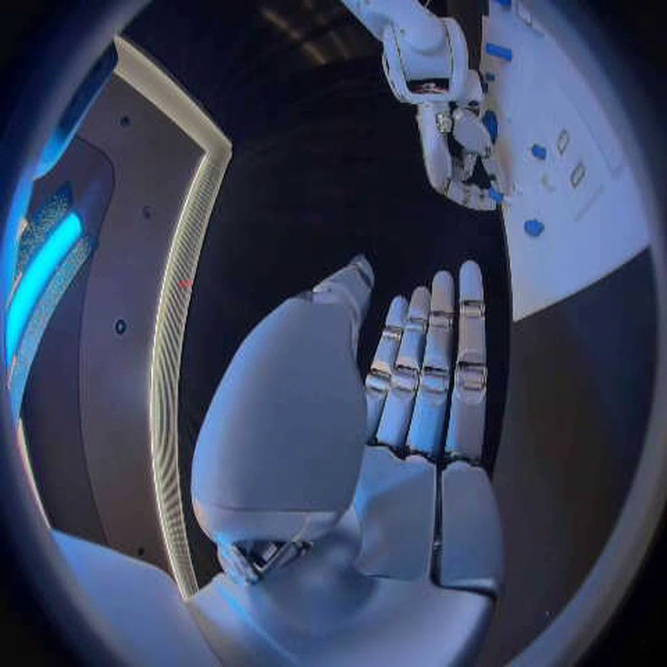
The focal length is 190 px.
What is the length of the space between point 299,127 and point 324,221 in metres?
0.832

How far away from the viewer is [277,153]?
106.0 cm

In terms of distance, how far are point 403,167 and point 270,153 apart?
974mm

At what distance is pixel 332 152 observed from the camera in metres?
0.895

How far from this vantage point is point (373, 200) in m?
0.769

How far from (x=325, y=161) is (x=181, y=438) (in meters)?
1.701

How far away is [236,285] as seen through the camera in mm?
957

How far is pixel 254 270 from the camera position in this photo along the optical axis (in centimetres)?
92.8

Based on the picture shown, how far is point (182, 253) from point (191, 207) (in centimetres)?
33.9

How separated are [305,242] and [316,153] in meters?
0.525

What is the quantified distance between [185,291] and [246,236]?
23.79 inches

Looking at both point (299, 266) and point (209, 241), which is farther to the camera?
point (209, 241)

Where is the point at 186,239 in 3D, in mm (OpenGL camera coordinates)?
(-1157, 577, -1104)

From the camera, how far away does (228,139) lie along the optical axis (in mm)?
1313

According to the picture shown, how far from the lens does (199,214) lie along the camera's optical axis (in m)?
1.170

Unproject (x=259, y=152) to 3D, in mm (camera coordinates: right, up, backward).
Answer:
(-619, 1142, -1147)

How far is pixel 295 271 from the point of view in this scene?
2.759 feet

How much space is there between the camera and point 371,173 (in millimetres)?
795

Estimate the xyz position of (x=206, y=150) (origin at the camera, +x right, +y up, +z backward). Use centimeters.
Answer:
(-118.5, 132.0, -113.9)
